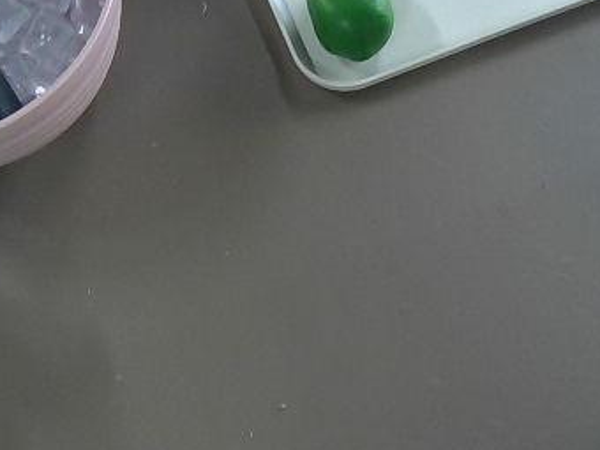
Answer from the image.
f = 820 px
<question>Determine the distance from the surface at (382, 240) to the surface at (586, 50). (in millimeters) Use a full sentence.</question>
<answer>Going straight from the surface at (382, 240) to the surface at (586, 50) covers 182 mm.</answer>
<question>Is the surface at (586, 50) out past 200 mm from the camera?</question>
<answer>yes</answer>
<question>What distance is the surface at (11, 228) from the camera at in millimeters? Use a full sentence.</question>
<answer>The estimated depth of the surface at (11, 228) from the camera is 486 mm.</answer>
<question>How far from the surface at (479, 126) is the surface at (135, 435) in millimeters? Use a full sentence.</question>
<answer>distance from the surface at (135, 435) to the surface at (479, 126) is roughly 267 mm</answer>
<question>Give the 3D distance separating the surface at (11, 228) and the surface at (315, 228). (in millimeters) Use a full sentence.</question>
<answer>The surface at (11, 228) and the surface at (315, 228) sit about 176 mm from each other.</answer>
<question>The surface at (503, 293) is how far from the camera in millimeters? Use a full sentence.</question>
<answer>The camera sees the surface at (503, 293) at a depth of 460 mm.</answer>
